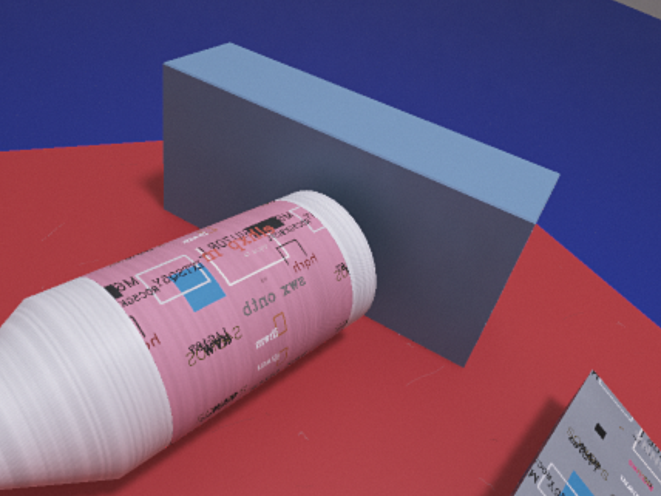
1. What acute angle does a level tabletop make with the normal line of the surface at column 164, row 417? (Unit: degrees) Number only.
12
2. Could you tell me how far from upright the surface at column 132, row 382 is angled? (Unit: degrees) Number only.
42
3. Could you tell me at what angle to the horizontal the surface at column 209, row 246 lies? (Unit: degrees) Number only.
7
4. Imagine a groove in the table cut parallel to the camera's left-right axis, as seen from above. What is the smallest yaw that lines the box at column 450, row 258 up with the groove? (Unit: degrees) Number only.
30
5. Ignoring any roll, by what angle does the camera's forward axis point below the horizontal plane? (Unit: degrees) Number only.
37
